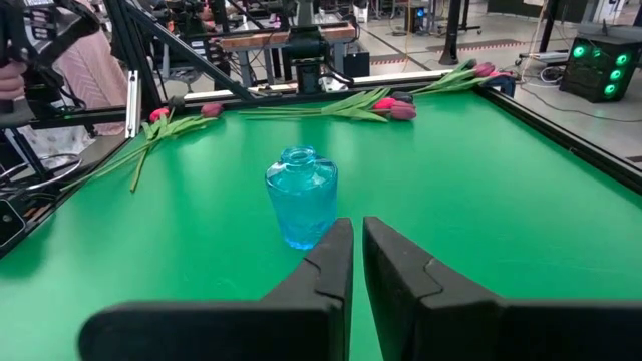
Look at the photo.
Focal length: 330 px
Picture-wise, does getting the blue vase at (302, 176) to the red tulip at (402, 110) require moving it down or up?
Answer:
up
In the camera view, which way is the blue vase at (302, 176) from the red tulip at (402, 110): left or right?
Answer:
left
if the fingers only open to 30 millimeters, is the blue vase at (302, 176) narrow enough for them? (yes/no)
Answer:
no
